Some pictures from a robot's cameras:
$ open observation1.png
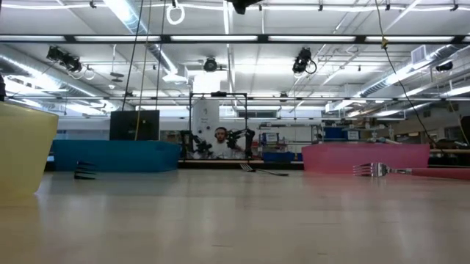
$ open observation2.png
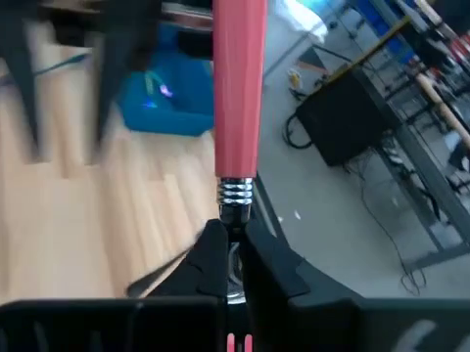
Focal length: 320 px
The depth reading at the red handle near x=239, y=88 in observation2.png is 0.3 ft.
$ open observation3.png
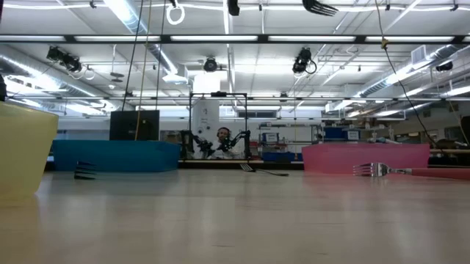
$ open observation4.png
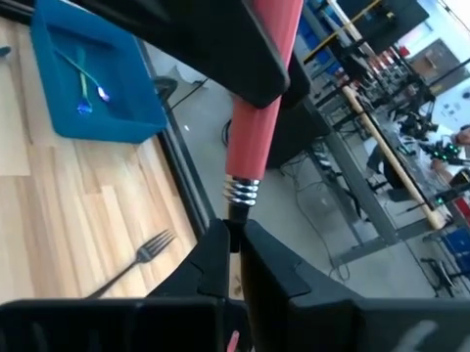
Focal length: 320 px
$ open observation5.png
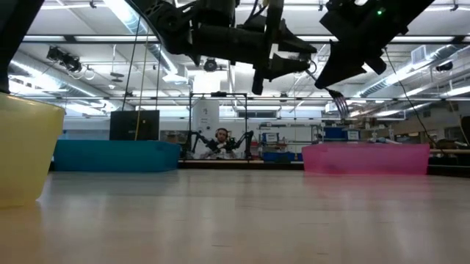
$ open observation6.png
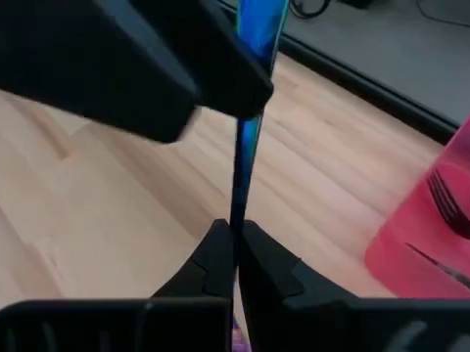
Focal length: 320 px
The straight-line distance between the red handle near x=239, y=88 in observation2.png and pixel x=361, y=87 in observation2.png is 8.1 ft.
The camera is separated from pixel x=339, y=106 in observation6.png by 1.3 ft.
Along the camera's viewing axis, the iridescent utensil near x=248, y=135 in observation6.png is 0.3 ft out.
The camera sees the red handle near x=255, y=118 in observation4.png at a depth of 0.3 ft.
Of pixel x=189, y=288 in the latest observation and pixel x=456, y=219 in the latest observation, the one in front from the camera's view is pixel x=189, y=288 in the latest observation.
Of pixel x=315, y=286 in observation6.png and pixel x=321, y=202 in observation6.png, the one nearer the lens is pixel x=315, y=286 in observation6.png.
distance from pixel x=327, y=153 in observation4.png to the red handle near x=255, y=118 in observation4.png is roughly 10.1 ft
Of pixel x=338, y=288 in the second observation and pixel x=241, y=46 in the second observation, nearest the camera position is pixel x=338, y=288 in the second observation.
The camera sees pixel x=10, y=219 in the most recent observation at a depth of 0.9 ft.
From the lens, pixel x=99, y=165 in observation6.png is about 1.0 ft away.
